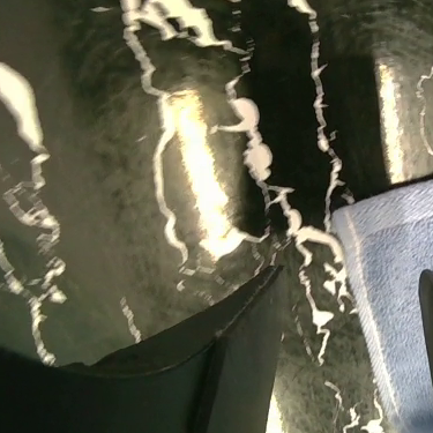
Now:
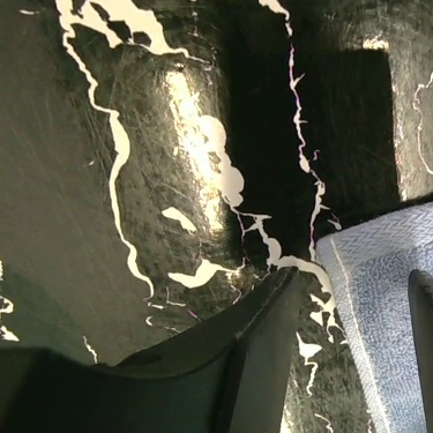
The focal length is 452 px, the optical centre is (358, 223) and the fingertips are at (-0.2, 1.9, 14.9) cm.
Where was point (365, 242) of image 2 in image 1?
[374, 214]
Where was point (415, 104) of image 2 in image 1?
[418, 92]
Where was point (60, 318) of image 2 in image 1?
[104, 279]
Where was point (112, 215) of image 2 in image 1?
[156, 185]
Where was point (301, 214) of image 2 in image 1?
[319, 188]
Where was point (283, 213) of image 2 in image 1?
[304, 187]
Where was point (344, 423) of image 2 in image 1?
[352, 392]
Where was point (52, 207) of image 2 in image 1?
[106, 176]
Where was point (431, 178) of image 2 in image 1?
[432, 158]
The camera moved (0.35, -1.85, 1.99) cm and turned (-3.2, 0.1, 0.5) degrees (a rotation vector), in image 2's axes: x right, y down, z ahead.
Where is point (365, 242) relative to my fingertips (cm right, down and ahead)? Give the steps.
In image 1: (374, 214)
Lens distortion: small
With the camera's turn undone = (374, 214) rotated by (3.2, -0.1, -0.5) degrees = (373, 189)
Shift in y = 189 - 242 = -53 px
Pixels from centre = 189 - 223 = -34 px
Depth = (focal length * move down - pixels from centre * move ahead) / shift = (452 * (-1.85) - (-34) * 1.99) / (-53) = (-836.2 - (-67.66)) / (-53) = -768.54 / (-53) = 14.5 cm
Right of the camera = (x - centre x) * depth / focal length = (365 - 358) * 14.5 / 452 = 0.2 cm
Down from the camera = (y - centre y) * depth / focal length = (242 - 223) * 14.5 / 452 = 0.6 cm
Offset = (right, down, depth) - fingertips = (0.2, 0.6, 14.5) - (-0.2, 1.9, 14.9) = (0.4, -1.3, -0.4) cm
Between the fingers? maybe
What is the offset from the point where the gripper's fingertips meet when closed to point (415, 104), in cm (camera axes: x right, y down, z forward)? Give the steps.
In image 1: (418, 92)
Lens distortion: small
With the camera's turn undone = (418, 92) rotated by (3.2, -0.1, -0.5) degrees = (417, 64)
Shift in y = 64 - 104 = -40 px
Pixels from centre = 64 - 223 = -159 px
Depth = (focal length * move down - pixels from centre * move ahead) / shift = (452 * (-1.85) - (-159) * 1.99) / (-40) = (-836.2 - (-316.41)) / (-40) = -519.79 / (-40) = 13.0 cm
Right of the camera = (x - centre x) * depth / focal length = (415 - 358) * 13.0 / 452 = 1.6 cm
Down from the camera = (y - centre y) * depth / focal length = (104 - 223) * 13.0 / 452 = -3.4 cm
Offset = (right, down, depth) - fingertips = (1.6, -3.4, 13.0) - (-0.2, 1.9, 14.9) = (1.8, -5.3, -1.9) cm
Between the fingers? no
